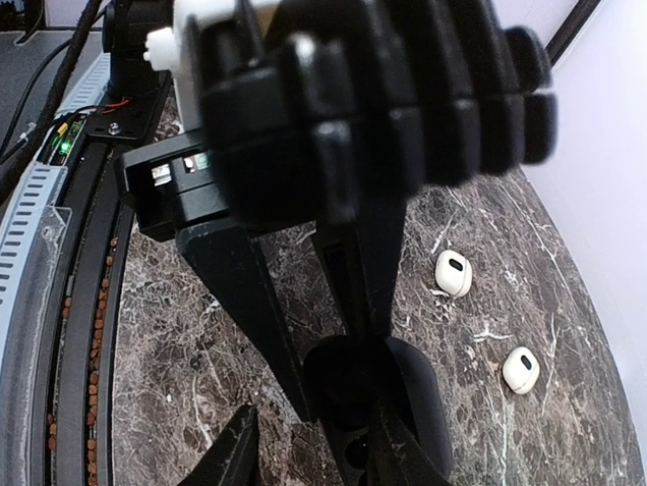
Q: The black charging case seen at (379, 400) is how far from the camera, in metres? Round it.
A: 0.09
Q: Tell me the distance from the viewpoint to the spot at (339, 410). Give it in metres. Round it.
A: 0.11
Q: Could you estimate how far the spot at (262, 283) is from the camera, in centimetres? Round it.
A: 10
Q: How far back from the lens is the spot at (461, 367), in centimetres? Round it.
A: 32
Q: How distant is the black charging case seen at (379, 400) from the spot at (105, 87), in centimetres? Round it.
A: 46
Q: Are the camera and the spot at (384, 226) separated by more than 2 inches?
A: Yes.
